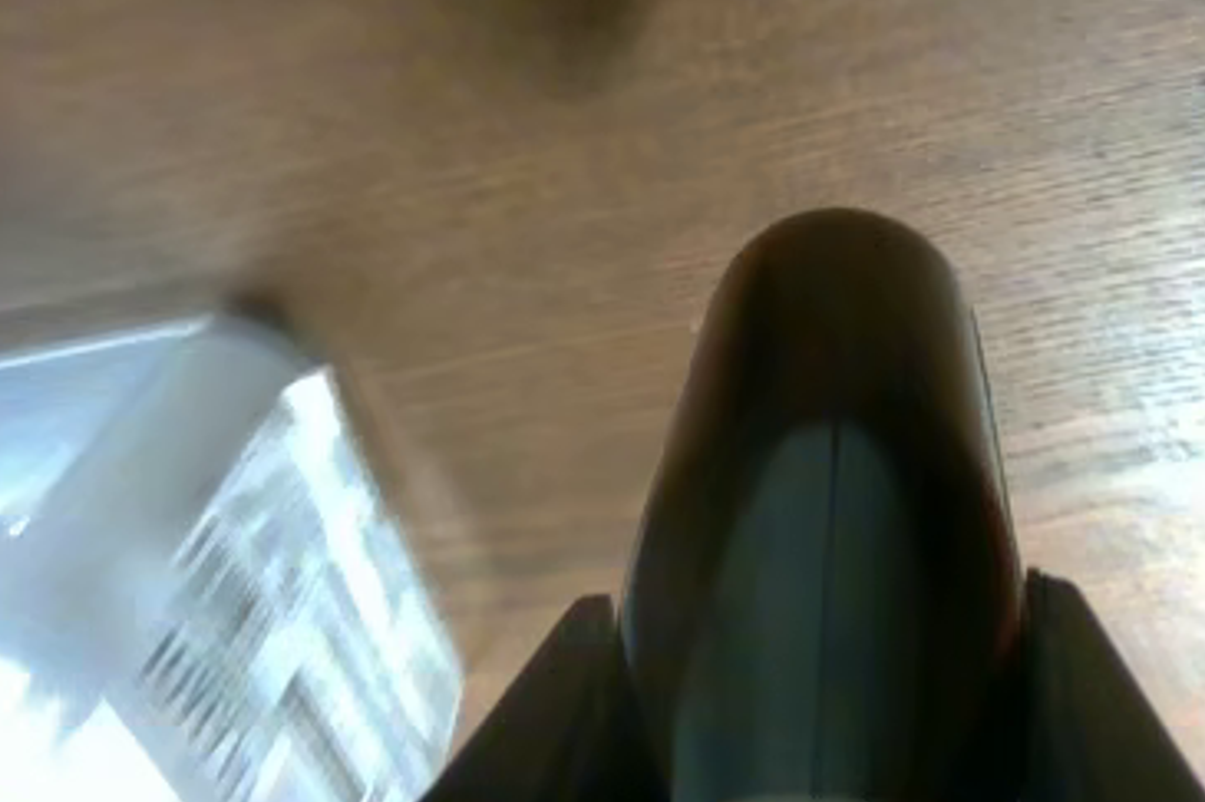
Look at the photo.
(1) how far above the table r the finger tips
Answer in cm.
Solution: About 11.7 cm.
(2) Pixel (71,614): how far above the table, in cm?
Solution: About 8.6 cm.
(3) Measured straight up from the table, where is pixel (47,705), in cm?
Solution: About 9.6 cm.
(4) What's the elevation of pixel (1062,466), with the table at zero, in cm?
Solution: About 0.0 cm.
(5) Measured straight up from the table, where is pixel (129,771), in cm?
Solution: About 9.3 cm.
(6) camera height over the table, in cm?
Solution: About 18.6 cm.
